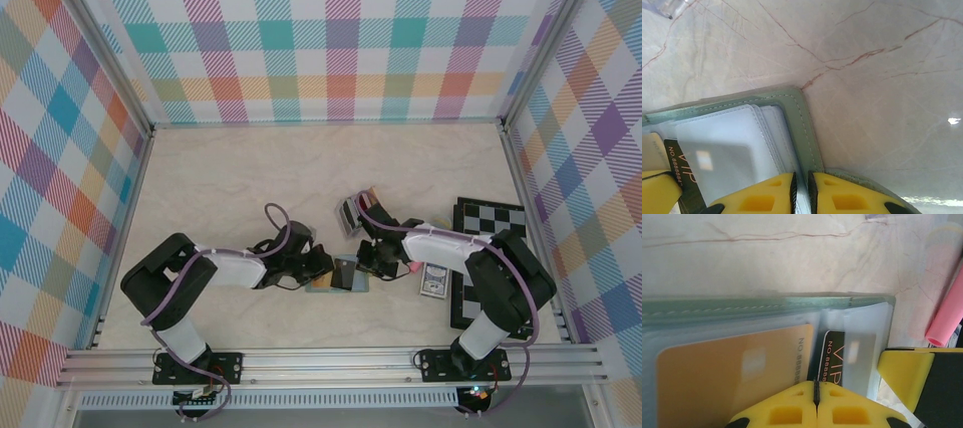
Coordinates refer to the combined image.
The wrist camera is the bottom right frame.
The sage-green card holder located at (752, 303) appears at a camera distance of 7.5 cm.
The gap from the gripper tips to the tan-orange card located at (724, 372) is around 4.2 cm.
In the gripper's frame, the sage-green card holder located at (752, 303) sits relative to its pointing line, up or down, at 4.2 cm up.
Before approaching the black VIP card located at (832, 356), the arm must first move 0.7 cm to the right and 1.0 cm up.
